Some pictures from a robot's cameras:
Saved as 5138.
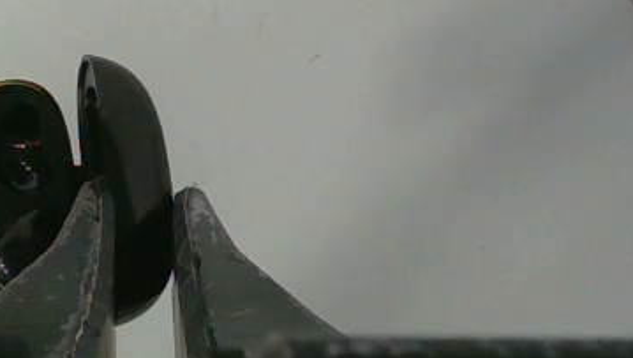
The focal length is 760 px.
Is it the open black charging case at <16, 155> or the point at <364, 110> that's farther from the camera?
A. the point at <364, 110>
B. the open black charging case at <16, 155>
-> A. the point at <364, 110>
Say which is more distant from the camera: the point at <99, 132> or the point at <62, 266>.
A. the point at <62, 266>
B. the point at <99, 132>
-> B. the point at <99, 132>
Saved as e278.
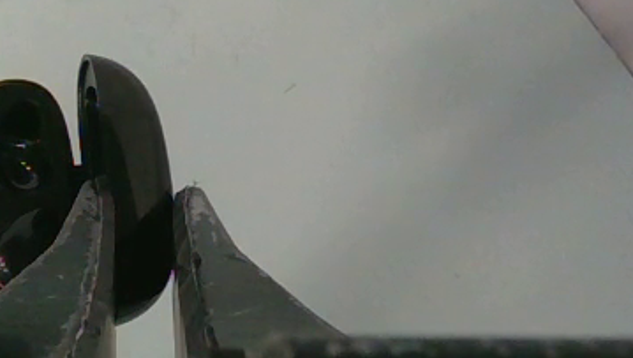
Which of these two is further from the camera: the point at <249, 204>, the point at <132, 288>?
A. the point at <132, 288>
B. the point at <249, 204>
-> B. the point at <249, 204>
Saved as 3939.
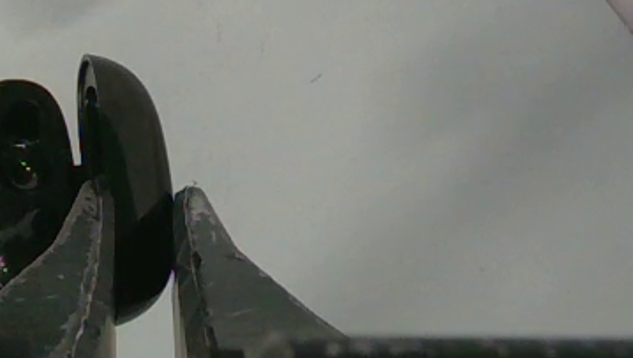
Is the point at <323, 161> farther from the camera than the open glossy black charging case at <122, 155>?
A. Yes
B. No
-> A. Yes
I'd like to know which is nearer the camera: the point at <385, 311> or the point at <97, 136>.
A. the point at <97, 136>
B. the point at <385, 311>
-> A. the point at <97, 136>
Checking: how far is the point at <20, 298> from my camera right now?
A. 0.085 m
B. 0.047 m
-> A. 0.085 m
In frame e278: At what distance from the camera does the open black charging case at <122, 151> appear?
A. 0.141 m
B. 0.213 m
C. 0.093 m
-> A. 0.141 m
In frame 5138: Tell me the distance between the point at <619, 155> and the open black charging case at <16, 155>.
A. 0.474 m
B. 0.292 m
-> A. 0.474 m
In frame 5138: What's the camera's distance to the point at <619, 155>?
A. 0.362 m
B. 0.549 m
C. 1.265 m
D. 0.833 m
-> B. 0.549 m
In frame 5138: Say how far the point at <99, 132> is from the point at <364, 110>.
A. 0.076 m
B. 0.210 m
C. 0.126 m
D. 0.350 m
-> D. 0.350 m
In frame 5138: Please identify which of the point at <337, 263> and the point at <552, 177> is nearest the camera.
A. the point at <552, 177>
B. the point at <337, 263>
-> B. the point at <337, 263>
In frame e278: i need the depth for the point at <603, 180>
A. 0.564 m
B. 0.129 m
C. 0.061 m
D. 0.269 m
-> A. 0.564 m
